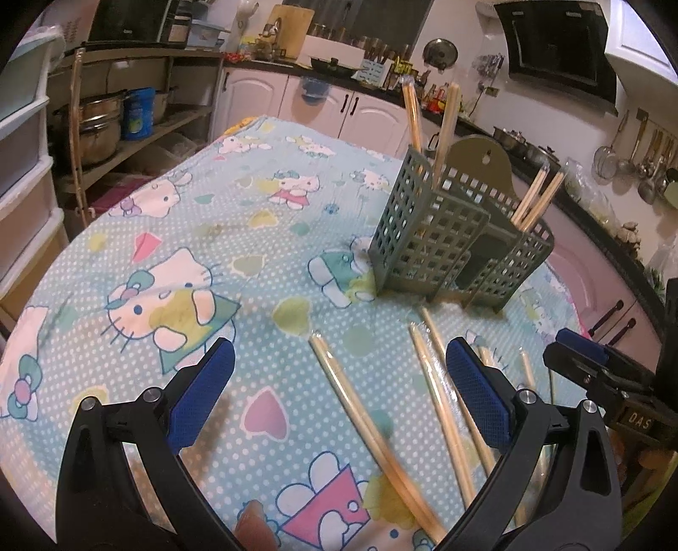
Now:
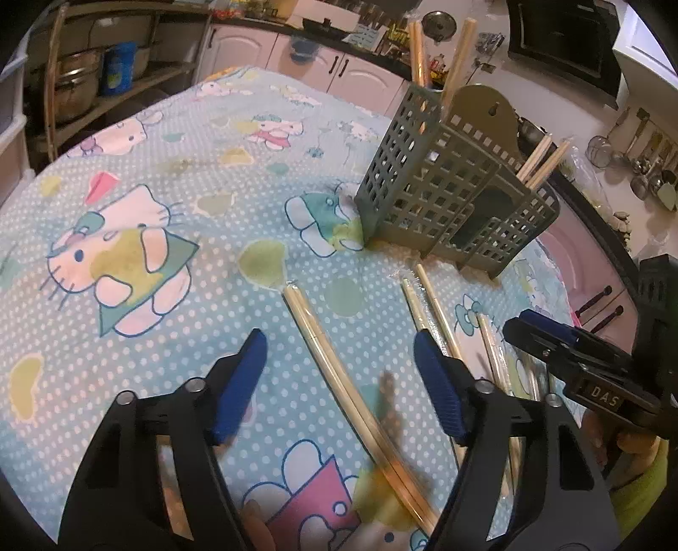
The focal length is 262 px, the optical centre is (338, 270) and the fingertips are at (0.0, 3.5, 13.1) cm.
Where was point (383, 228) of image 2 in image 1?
[392, 279]
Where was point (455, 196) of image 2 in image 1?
[452, 247]
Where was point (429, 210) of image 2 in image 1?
[430, 261]
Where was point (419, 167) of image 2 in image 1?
[418, 227]
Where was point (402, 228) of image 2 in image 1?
[408, 278]
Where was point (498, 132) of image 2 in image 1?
[493, 177]
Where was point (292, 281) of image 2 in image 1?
[316, 330]
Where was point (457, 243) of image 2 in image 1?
[460, 285]
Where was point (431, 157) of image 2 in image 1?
[427, 219]
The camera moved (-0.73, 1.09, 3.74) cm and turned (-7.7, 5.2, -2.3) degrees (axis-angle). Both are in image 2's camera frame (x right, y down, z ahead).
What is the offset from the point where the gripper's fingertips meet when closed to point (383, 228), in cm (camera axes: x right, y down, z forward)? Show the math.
Same point in image 1: (392, 279)
Lens distortion: too large to triangulate
Estimated depth: about 19.9 cm
Right of the camera = (x - centre x) * depth / focal length = (383 - 338) * 19.9 / 262 = 3.4 cm
Down from the camera = (y - centre y) * depth / focal length = (228 - 270) * 19.9 / 262 = -3.2 cm
Offset = (right, down, depth) - fingertips = (3.4, -3.2, 19.9) - (0.0, 3.5, 13.1) = (3.4, -6.7, 6.8) cm
If I closed now, would that point be between the fingertips? no
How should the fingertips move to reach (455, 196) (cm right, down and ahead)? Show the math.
Same point in image 1: (452, 247)
Lens distortion: too large to triangulate
Estimated depth: about 17.6 cm
Right of the camera: about 8.7 cm
Down from the camera: about -5.5 cm
Offset = (right, down, depth) - fingertips = (8.7, -5.5, 17.6) - (0.0, 3.5, 13.1) = (8.7, -9.0, 4.5) cm
If I closed now, would that point be between the fingertips? no
